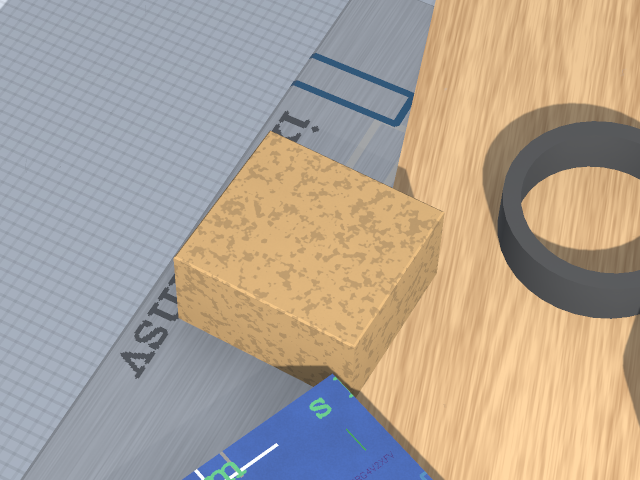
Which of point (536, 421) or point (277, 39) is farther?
point (277, 39)

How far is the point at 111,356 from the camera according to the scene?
79.1 cm

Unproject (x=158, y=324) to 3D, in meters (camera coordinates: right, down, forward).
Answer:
(-0.071, 0.037, 0.801)

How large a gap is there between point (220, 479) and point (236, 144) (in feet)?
3.21

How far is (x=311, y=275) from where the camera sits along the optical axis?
0.76m

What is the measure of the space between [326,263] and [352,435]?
75 mm

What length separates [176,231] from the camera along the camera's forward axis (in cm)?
162.4

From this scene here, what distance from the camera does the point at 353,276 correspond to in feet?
2.48

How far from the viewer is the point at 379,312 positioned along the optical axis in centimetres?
74.9

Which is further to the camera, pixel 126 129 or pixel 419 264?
pixel 126 129

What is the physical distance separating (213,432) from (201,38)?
3.356 feet

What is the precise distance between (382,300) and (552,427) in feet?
0.31

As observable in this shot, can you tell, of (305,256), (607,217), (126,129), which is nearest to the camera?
(305,256)

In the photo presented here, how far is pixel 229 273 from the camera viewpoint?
75.6 cm

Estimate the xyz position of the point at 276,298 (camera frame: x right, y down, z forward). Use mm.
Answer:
(-18, 24, 749)

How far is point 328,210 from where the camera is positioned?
30.52 inches

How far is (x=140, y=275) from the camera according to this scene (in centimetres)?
159.7
